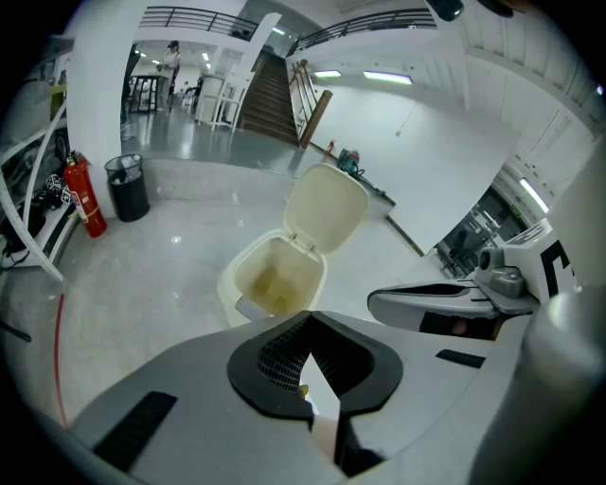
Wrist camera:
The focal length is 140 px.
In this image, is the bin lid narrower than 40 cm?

yes

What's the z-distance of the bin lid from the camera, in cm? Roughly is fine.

35

